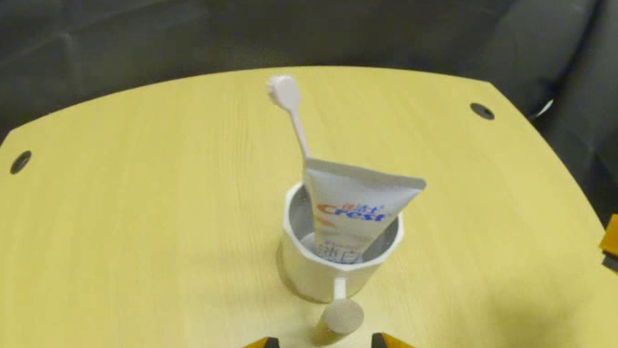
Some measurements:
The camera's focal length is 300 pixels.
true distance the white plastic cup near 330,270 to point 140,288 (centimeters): 19.8
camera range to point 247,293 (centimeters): 24.1
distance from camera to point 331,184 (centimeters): 13.1
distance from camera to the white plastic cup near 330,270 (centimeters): 17.6
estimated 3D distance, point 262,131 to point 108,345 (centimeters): 35.3
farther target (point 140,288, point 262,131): point 262,131
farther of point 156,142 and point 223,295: point 156,142
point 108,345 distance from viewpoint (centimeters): 18.1
